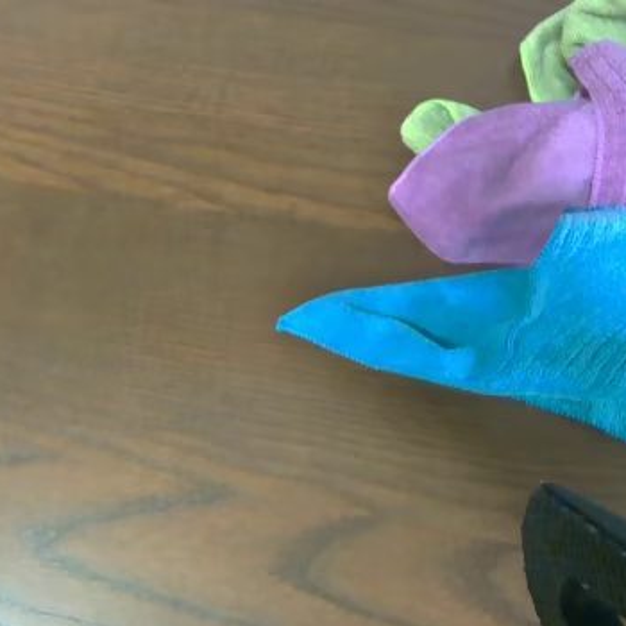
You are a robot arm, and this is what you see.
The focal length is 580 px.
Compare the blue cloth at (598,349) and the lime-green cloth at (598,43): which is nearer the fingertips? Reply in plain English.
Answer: I'd say the blue cloth.
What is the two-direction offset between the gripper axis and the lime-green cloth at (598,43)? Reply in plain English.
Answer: It's 9.0 inches to the right and 3.1 inches up in the gripper's frame.
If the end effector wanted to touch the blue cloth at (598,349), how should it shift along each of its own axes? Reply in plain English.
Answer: Using the gripper's own axes, the move from the fingertips to the blue cloth at (598,349) is 8.2 inches to the right, 3.3 inches down and 8.9 inches forward.
